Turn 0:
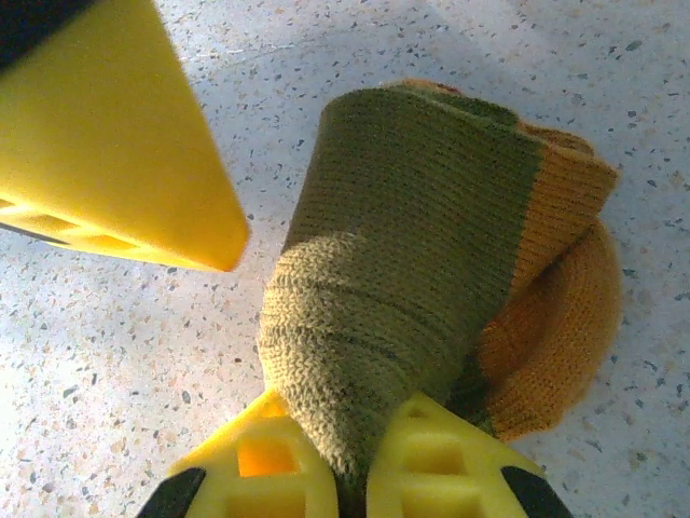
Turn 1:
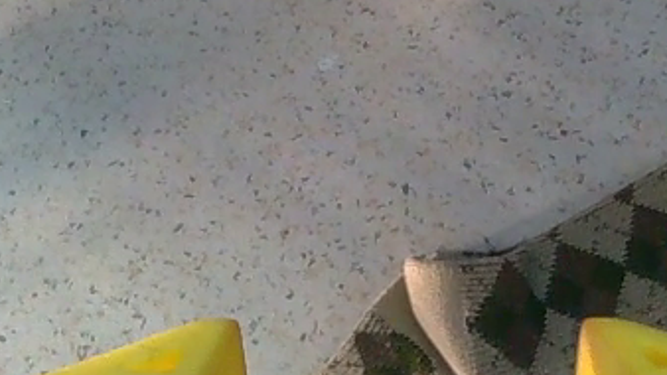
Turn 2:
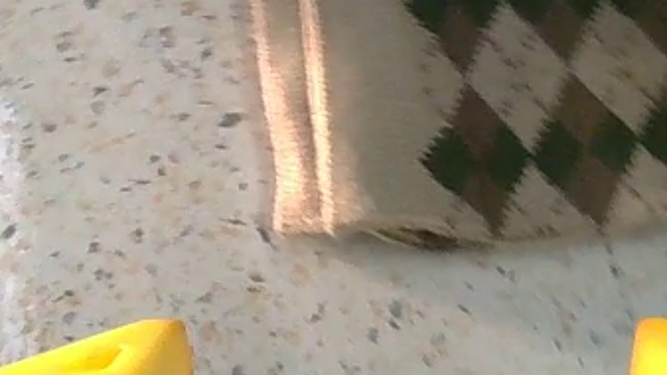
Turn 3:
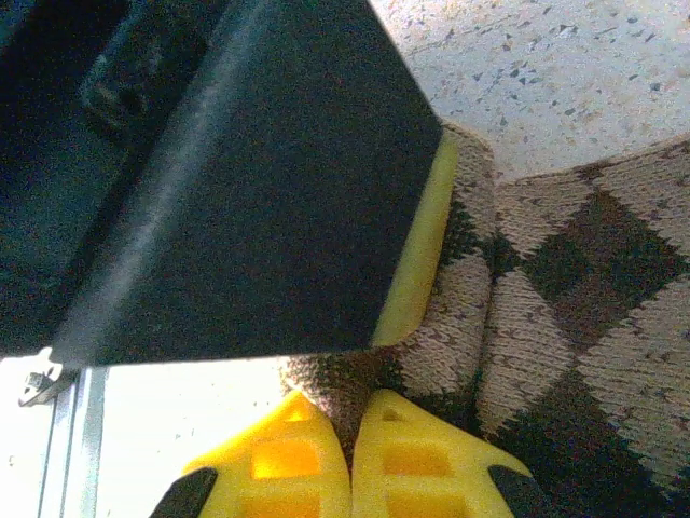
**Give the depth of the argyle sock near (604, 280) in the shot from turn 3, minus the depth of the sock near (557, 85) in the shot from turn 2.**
-0.100 metres.

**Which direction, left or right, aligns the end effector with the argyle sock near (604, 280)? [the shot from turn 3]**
Right.

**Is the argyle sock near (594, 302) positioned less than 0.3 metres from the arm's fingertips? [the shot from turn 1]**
Yes.

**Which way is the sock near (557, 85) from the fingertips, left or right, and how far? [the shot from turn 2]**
Right 0.037 metres.

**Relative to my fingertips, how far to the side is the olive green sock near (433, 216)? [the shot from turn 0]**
Right 0.016 metres.

